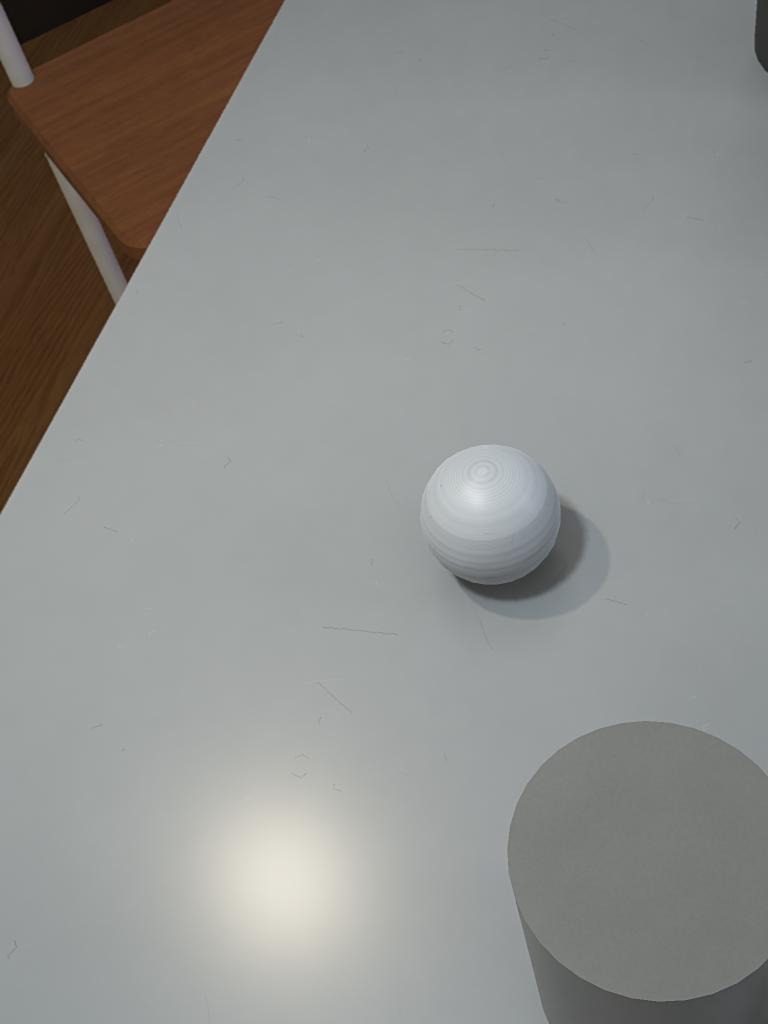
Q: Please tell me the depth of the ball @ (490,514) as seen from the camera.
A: 360 millimetres
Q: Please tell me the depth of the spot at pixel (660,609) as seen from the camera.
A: 376 millimetres
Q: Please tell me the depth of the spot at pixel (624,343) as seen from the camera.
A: 443 millimetres
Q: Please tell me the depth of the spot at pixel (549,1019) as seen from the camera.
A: 301 millimetres
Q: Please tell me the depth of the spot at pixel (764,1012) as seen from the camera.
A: 273 millimetres
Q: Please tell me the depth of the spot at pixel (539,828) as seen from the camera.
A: 257 millimetres
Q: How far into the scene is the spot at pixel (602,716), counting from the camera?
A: 358 millimetres
